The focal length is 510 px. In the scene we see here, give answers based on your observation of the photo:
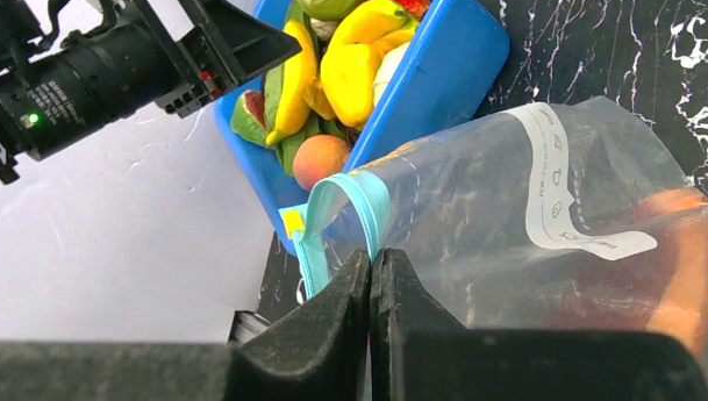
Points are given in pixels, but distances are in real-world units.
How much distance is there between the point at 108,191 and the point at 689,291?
68.0 cm

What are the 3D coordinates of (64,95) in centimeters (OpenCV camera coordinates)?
(-18.5, -6.7, 34.1)

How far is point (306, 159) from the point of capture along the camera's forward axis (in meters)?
0.573

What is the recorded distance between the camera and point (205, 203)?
77.3cm

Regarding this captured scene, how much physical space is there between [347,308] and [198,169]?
0.703 meters

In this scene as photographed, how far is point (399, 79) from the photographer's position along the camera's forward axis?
1.351 ft

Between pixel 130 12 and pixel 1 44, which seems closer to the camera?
pixel 1 44

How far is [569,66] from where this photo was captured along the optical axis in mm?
428

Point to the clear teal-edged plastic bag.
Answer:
(466, 191)

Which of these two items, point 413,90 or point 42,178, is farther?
point 42,178

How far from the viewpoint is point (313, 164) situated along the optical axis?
0.564 m

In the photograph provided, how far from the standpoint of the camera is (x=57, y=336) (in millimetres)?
679

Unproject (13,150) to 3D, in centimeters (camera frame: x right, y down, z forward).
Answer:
(-21.3, -3.1, 33.5)

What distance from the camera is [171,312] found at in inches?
29.83

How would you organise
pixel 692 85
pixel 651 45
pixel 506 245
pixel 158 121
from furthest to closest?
1. pixel 158 121
2. pixel 651 45
3. pixel 692 85
4. pixel 506 245

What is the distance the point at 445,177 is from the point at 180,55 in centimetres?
26.9

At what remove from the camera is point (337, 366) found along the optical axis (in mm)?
80

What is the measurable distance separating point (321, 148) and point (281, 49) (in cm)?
17.0
